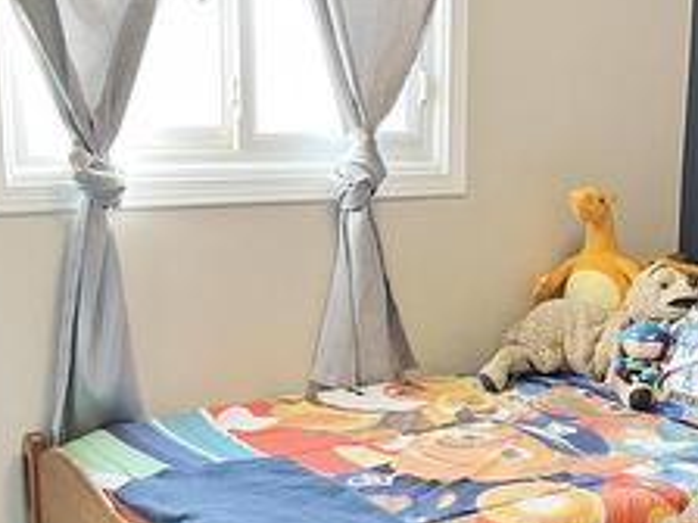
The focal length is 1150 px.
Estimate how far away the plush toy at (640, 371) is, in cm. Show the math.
Edges: (652, 319), (631, 409)
Real size ≈ 24.0 cm
Size in the image = sqrt((652 - 631)^2 + (409 - 319)^2) = 92 px
Distance = focal length * real size / size in the image = 1150 * 24.0 / 92 = 300.0 cm
